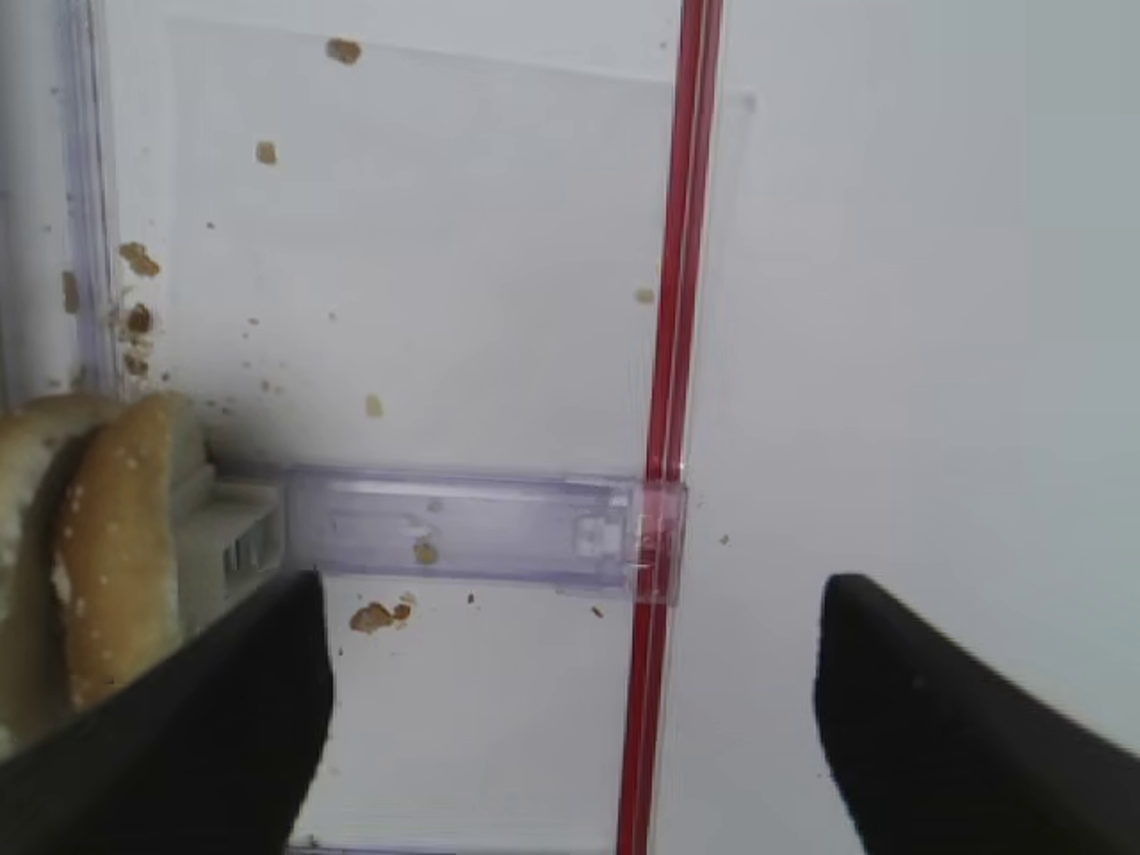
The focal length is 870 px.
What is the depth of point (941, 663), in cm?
9.1
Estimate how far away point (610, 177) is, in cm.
23.8
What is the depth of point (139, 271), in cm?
24.5
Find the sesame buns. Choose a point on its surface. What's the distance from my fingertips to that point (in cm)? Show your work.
Where the fingertips would meet: pixel (573, 641), depth ≈ 11.9 cm
Sesame buns: pixel (89, 535), depth ≈ 18.1 cm
Ahead = object depth − fingertip depth = 18.1 − 11.9 = 6.2 cm
Right of the fingertips ≈ -10.0 cm
Down from the fingertips ≈ -0.5 cm
Distance = √(ahead² + right² + down²) = √(6.2² + (-10.0)² + (-0.5)²) = 11.8 cm
